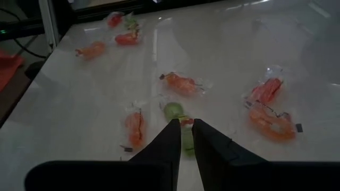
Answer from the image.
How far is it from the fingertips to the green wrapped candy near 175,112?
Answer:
11.0 centimeters
